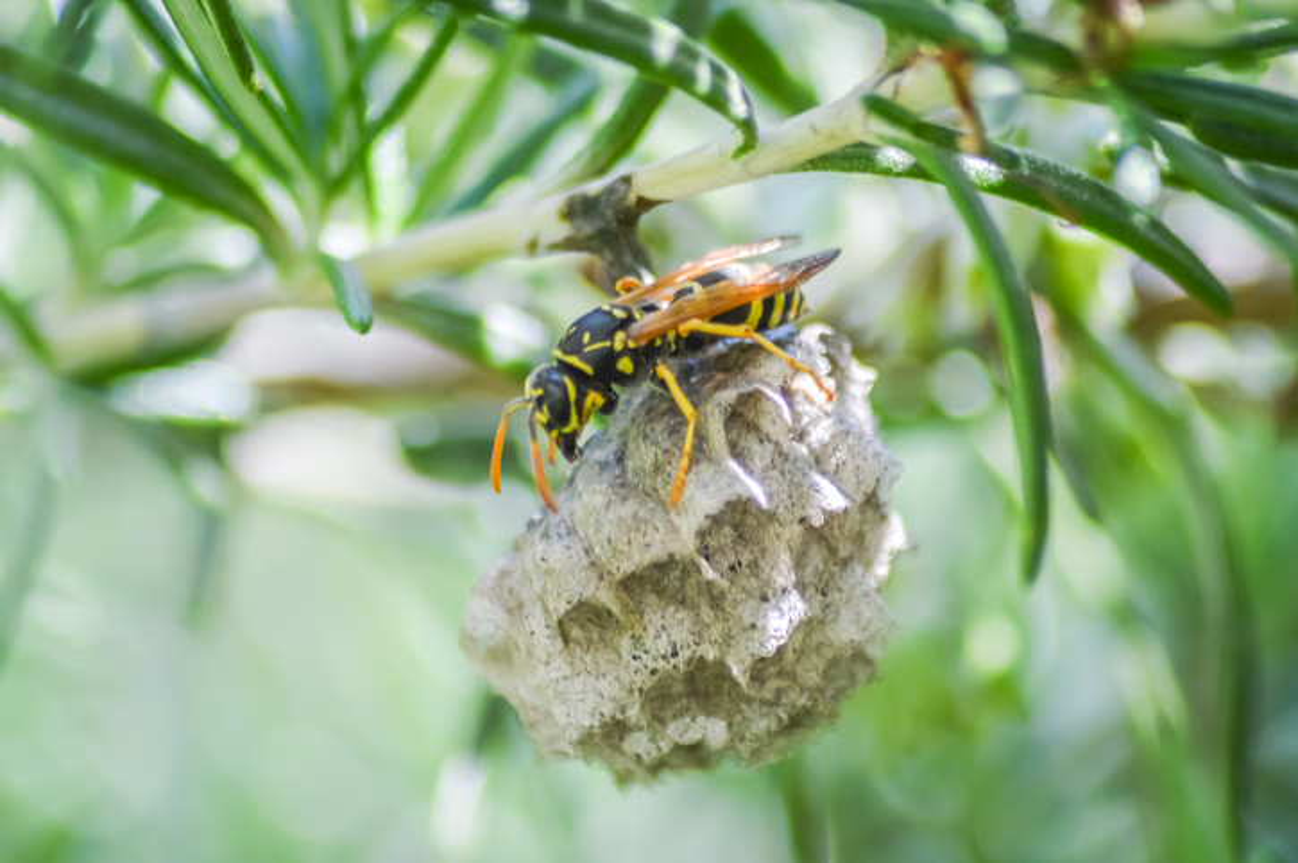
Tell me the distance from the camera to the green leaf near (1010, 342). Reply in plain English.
It's about 0.053m away.
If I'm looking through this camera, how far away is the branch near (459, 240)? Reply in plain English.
0.073m or so.
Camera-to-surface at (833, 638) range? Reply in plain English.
0.055m.
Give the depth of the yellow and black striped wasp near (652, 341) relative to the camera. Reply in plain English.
It's about 0.061m away.
